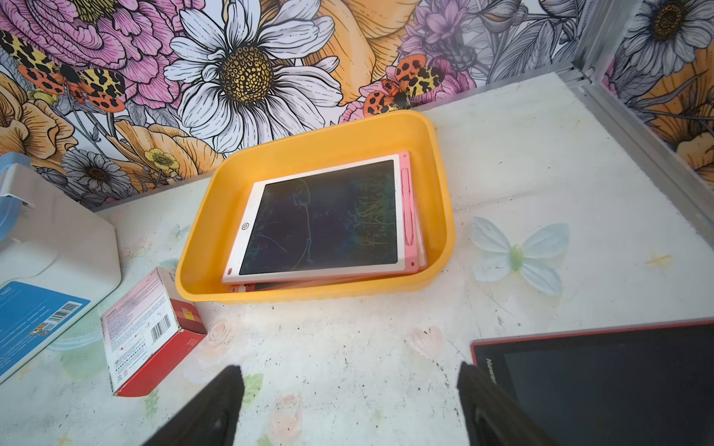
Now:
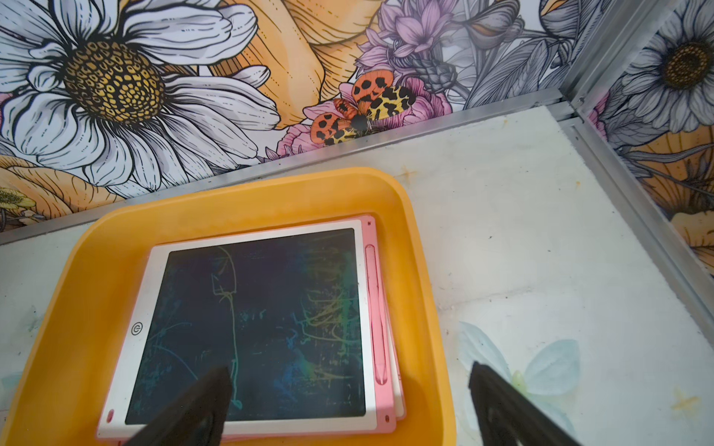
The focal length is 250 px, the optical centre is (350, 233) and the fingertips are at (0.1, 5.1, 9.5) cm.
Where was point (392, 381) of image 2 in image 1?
[417, 244]
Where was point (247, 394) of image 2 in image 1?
[316, 256]
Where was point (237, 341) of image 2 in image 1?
[310, 228]
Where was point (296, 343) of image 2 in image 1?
[351, 226]
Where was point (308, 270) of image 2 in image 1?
[360, 186]
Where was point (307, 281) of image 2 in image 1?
[359, 192]
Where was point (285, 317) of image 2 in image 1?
[343, 213]
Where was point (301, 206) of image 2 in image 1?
[356, 149]
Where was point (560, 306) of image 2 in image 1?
[556, 203]
